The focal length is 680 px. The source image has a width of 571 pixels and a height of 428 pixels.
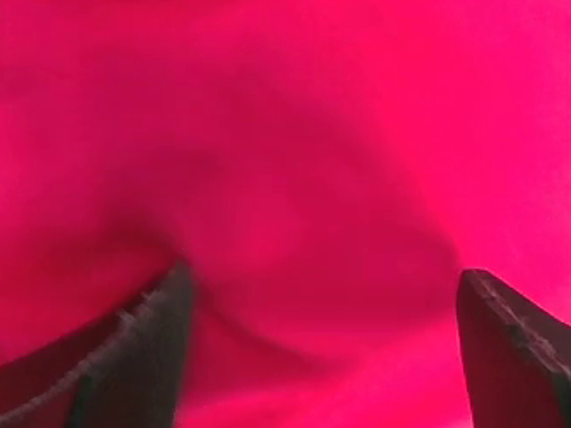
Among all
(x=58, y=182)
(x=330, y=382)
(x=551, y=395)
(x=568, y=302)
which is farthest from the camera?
(x=568, y=302)

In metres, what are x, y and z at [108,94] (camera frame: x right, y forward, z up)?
(-0.034, 0.134, 0.023)

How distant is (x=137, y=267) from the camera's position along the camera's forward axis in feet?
0.486

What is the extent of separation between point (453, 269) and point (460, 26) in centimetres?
5.9

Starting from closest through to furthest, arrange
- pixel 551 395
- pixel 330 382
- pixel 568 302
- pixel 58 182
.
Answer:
pixel 551 395, pixel 58 182, pixel 330 382, pixel 568 302

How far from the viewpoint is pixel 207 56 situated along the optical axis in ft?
0.444

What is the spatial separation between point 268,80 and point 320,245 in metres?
0.039

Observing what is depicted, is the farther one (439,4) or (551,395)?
(439,4)

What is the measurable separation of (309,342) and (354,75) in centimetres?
6.3

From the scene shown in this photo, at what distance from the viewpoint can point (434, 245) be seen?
164 mm

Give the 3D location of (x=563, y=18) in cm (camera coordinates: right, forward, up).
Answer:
(6.6, 15.6, 4.7)

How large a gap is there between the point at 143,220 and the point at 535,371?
86 mm

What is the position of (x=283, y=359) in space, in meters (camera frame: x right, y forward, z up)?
(0.000, 0.161, -0.034)

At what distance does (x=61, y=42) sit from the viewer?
0.129 m

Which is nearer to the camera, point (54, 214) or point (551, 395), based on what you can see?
point (551, 395)

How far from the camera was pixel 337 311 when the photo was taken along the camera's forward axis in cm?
16.1

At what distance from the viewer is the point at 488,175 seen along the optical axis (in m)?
0.164

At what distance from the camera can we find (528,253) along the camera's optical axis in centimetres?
17.5

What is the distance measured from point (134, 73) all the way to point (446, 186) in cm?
7.5

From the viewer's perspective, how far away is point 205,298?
6.11 inches

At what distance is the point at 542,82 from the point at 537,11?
17 mm

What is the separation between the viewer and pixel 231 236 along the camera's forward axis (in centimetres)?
15.0

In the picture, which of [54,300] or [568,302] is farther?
[568,302]
